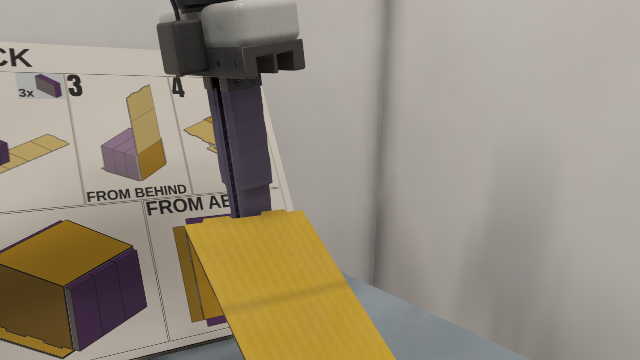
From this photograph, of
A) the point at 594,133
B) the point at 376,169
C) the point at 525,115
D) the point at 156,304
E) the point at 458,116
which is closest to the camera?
the point at 156,304

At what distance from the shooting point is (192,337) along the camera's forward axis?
0.528 m

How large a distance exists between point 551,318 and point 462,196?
0.186 metres

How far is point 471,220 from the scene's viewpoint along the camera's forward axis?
76.9cm

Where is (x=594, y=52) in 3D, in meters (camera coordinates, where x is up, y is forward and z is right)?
(0.134, 0.619, 0.288)

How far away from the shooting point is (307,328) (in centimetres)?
38.5

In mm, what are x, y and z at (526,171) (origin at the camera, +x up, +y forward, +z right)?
(10, 697, 244)

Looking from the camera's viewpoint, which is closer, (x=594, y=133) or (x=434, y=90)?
(x=594, y=133)

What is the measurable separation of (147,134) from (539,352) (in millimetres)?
512

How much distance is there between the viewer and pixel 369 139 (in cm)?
88.7

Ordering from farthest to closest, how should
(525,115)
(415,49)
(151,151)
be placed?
1. (415,49)
2. (525,115)
3. (151,151)

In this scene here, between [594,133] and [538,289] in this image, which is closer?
[594,133]

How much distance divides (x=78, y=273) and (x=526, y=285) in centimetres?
50.1

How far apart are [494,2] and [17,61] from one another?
20.84 inches

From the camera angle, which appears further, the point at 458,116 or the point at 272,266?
the point at 458,116

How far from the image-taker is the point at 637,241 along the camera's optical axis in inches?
23.53

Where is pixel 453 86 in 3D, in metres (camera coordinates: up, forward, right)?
(0.123, 0.776, 0.176)

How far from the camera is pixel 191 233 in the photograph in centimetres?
40.9

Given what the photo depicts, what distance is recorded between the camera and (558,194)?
0.665 metres

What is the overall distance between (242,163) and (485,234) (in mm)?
427

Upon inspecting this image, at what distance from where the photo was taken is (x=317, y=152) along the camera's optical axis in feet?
2.734

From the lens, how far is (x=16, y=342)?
45.6 cm

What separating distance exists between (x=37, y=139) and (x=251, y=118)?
0.720 feet
